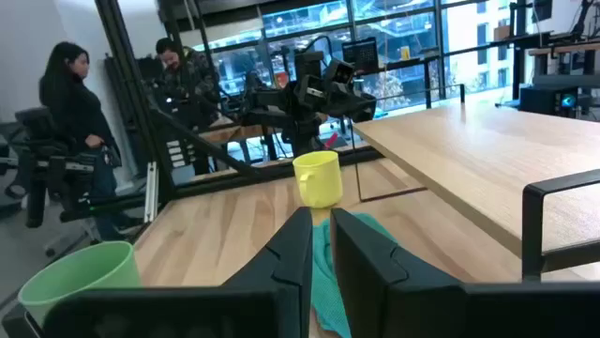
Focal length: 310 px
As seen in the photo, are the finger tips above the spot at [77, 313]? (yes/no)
Yes
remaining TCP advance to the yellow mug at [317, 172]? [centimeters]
Approximately 40.9 centimeters
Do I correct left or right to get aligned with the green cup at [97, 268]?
Left
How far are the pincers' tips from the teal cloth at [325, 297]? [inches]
Approximately 9.1 inches
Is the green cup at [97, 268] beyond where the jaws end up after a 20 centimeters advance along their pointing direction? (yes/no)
No
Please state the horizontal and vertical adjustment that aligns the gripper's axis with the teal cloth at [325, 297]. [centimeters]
1.7 centimeters to the right, then 17.7 centimeters down
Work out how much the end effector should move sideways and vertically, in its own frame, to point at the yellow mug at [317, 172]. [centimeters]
2.2 centimeters to the right, then 14.3 centimeters down
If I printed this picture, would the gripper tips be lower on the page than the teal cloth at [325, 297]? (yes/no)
No
